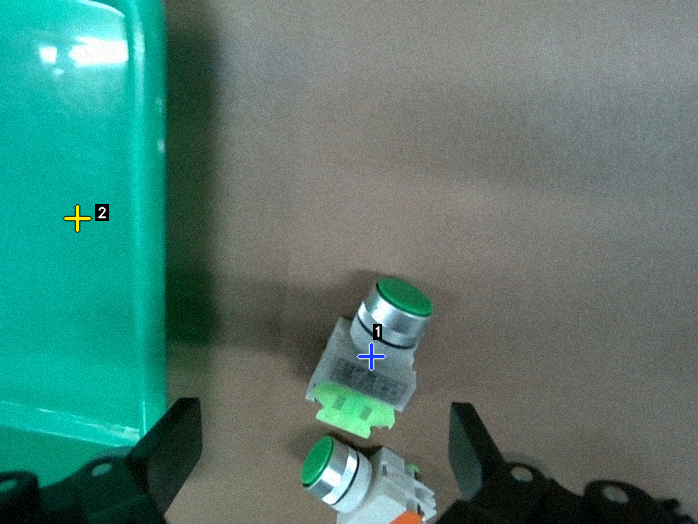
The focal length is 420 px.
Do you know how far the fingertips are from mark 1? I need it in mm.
32 millimeters.
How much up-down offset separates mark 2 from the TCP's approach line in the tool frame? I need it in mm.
Up: 81 millimeters.
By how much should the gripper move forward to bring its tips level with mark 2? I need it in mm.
21 millimeters.
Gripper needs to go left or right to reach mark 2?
Left.
